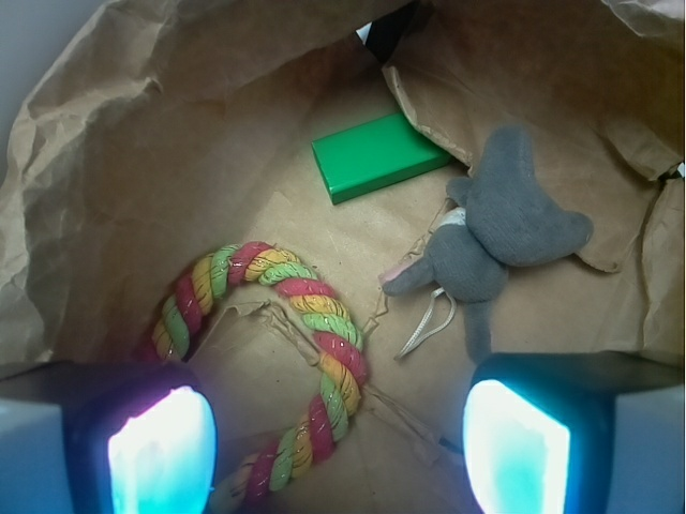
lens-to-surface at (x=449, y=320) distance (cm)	15.4
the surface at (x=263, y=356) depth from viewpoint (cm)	15.3
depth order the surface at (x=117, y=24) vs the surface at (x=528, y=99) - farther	surface at (x=528, y=99)
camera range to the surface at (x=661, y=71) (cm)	11.8
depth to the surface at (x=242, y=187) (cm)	16.7
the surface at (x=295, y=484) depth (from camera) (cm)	13.9
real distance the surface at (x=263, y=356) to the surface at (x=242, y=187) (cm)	7.8
